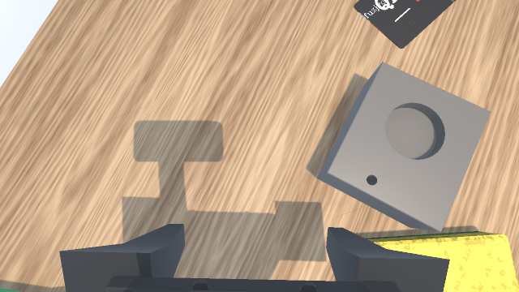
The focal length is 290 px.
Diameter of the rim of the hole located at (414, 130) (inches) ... 1.4 in
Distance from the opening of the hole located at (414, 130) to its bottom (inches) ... 0.4 in
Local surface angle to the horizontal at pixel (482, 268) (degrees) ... 0 deg
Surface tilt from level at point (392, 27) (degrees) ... 0 deg
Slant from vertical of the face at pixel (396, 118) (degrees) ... 90 deg
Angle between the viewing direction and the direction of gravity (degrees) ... 12 deg
